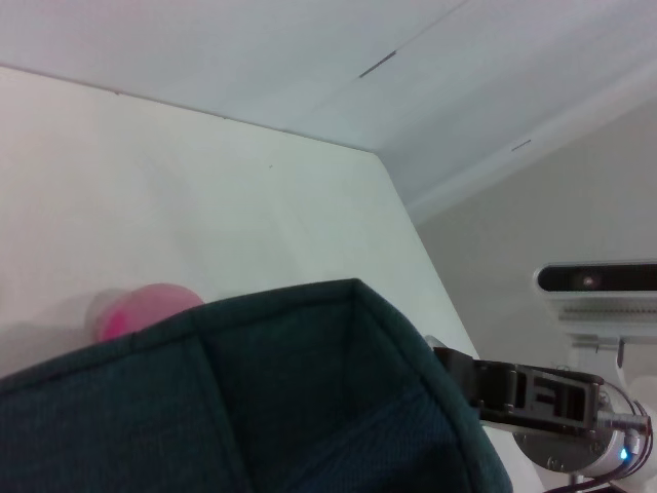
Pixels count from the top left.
Which object lies further away from the lens, point x=529, y=250 or the small round pink peach at x=144, y=307? Return JSON.
Answer:
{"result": "point x=529, y=250"}
Compare the depth of point x=580, y=211 and point x=392, y=150. Which is farther? Return JSON.
Answer:
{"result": "point x=580, y=211"}
What's the camera depth reading for point x=418, y=180? Report lengths in millimeters. Return JSON.
Answer:
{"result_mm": 1147}
At what distance from the camera does point x=167, y=101 appear? Report lengths in millimeters. Return JSON.
Answer:
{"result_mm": 509}
Straight-line distance, point x=569, y=188 to the small round pink peach at x=144, y=307? Report lengths in millimeters. Return JSON.
Answer:
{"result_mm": 1258}
